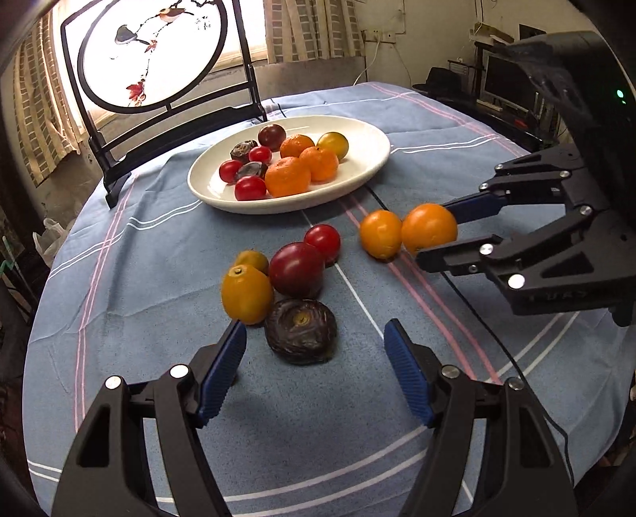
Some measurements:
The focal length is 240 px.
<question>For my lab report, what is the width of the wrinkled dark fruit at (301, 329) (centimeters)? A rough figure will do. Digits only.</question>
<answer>4</answer>
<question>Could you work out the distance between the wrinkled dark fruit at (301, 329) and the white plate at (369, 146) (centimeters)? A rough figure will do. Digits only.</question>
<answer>26</answer>
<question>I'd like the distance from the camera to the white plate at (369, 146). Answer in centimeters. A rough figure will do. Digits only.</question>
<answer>29</answer>
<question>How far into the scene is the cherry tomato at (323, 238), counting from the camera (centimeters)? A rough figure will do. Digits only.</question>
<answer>18</answer>
